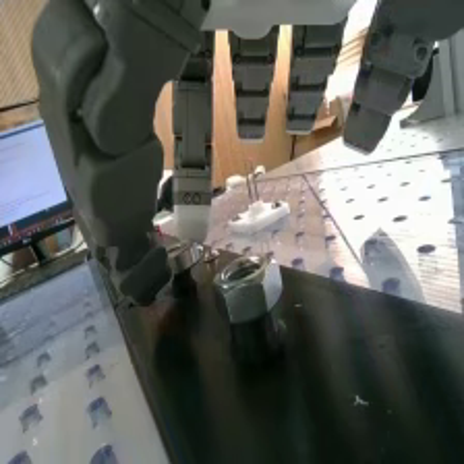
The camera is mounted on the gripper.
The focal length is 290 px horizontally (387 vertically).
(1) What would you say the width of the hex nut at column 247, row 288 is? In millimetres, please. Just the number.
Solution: 18
